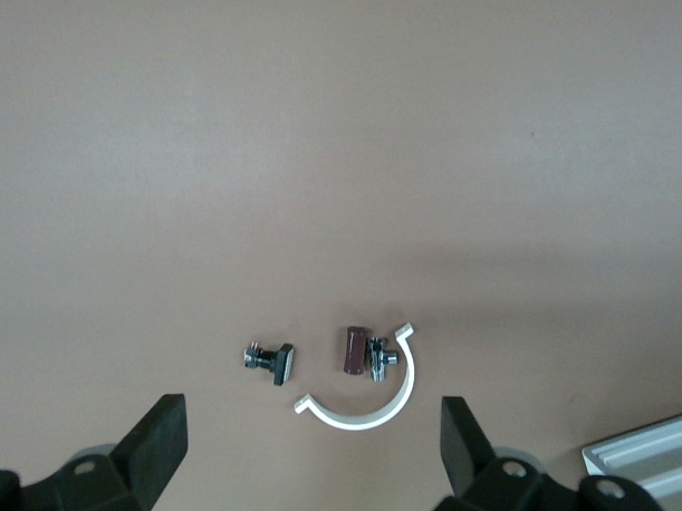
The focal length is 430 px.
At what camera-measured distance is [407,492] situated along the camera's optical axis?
638 millimetres

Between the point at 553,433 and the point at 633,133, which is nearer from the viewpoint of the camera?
the point at 633,133

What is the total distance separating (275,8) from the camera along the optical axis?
0.543 meters

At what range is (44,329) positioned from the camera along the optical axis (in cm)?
58.8

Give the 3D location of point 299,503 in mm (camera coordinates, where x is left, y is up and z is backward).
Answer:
(61, -368, -635)

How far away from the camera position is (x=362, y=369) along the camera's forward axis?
1.927 ft

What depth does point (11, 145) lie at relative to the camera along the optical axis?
555 millimetres

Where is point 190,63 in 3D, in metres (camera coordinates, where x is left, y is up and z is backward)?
(0.192, 0.245, -0.548)

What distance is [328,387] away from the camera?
0.612 meters

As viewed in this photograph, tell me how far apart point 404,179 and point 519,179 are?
0.157 metres

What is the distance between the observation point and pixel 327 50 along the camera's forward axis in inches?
21.73

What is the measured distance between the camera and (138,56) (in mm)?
545

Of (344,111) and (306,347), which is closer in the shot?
(344,111)

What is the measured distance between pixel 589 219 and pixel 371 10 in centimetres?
40.4

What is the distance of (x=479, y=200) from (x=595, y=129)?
0.594ft

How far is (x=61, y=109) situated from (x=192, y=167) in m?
0.180

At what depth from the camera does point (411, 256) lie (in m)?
0.592

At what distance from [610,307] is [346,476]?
0.452 meters

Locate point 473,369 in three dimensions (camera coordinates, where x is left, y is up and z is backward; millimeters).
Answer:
(-190, -164, -617)

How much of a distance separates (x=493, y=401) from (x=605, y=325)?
19.3 cm

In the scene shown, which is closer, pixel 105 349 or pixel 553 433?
pixel 105 349
